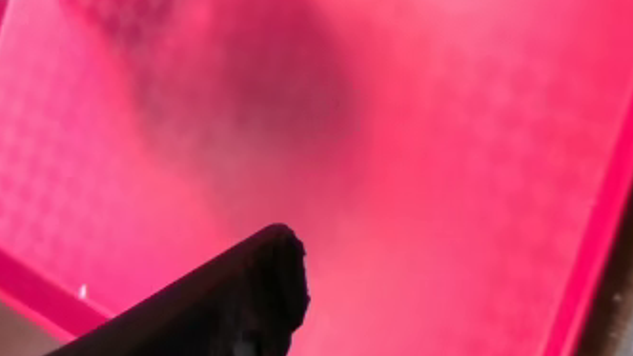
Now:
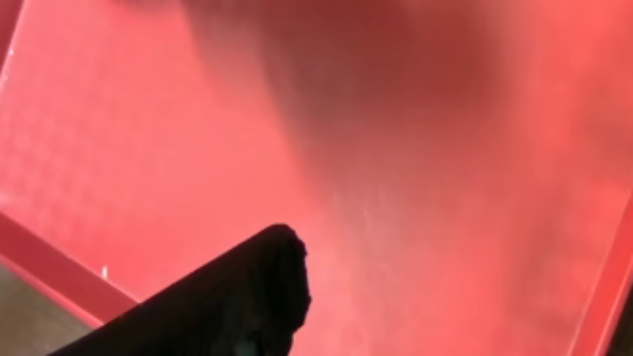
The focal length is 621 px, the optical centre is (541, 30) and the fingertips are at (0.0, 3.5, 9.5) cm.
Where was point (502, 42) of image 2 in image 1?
[468, 56]
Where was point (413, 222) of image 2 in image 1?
[382, 234]
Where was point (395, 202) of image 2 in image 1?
[367, 215]
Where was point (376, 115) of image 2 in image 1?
[347, 130]
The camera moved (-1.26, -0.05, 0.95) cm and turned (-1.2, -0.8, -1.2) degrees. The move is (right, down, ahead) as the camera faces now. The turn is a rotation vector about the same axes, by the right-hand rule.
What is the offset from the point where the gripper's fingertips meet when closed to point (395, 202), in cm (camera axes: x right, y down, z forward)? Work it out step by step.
Match in image 1: (367, 215)
Lens distortion: small
Corrected for the turn = (367, 215) rotated by (1.2, 0.8, 1.2) degrees = (374, 197)
Shift in x = 374 - 395 = -21 px
Pixels from centre = 374 - 541 = -167 px
Depth = (focal length × move right - pixels from centre × move ahead) / shift = (621 × (-1.26) - (-167) × 0.95) / (-21) = (-782.46 - (-158.65)) / (-21) = -623.81 / (-21) = 29.7 cm
Right of the camera = (x - centre x) × depth / focal length = (395 - 541) × 29.7 / 621 = -7.0 cm
Down from the camera = (y - centre y) × depth / focal length = (202 - 30) × 29.7 / 621 = 8.2 cm
Offset = (right, down, depth) - fingertips = (-7.0, 8.2, 29.7) - (0.0, 3.5, 9.5) = (-7.0, 4.7, 20.2) cm
If I closed now, would that point be between the fingertips? no
